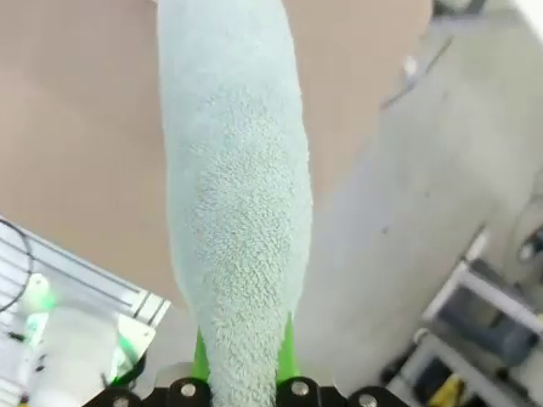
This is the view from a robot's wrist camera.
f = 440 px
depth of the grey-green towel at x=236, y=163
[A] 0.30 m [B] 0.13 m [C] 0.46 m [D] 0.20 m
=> [B]
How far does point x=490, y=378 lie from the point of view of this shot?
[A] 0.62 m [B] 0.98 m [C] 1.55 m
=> [C]
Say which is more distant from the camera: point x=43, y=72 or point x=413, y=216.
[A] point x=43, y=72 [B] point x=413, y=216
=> [B]
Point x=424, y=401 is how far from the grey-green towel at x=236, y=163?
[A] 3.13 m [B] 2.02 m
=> [B]
